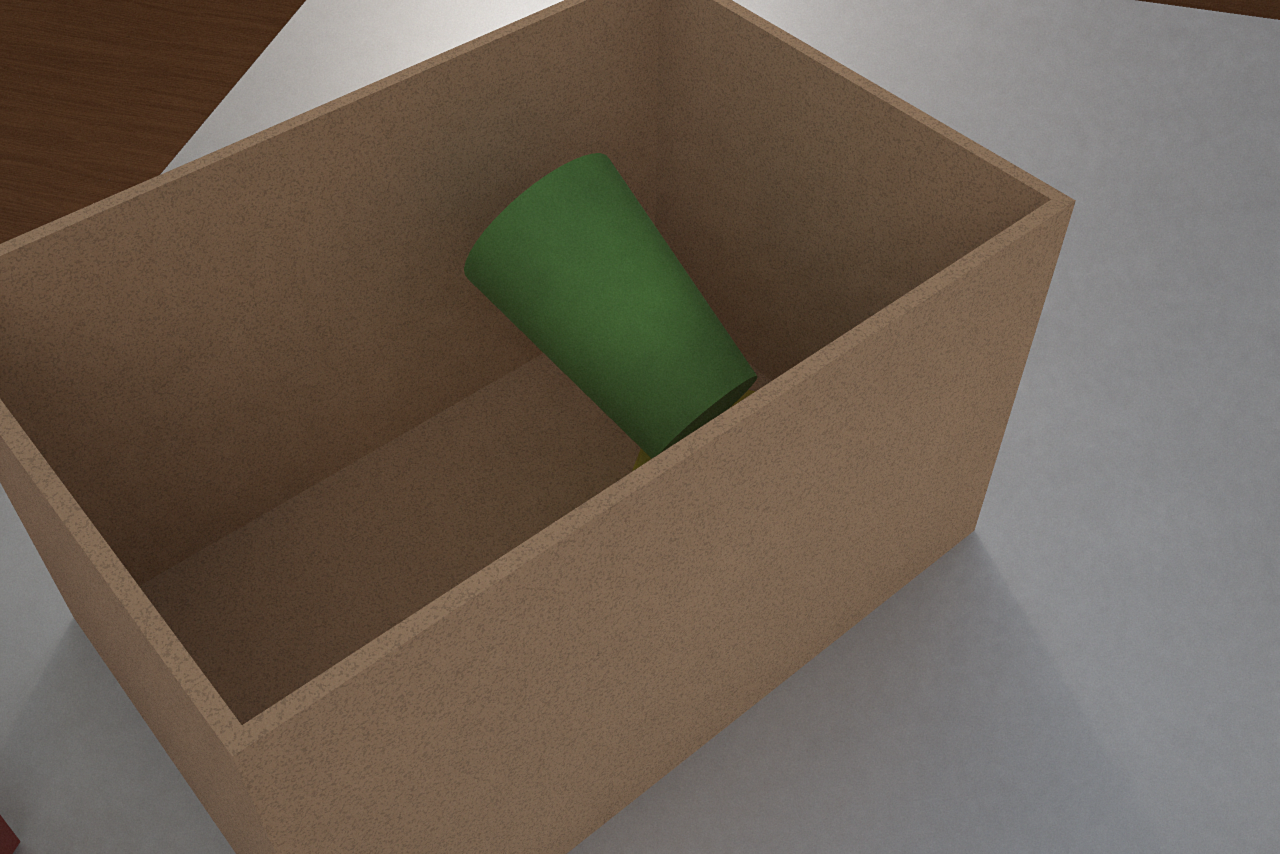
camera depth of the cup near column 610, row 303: 18.2 inches
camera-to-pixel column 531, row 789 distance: 16.0 inches
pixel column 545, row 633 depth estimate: 14.0 inches
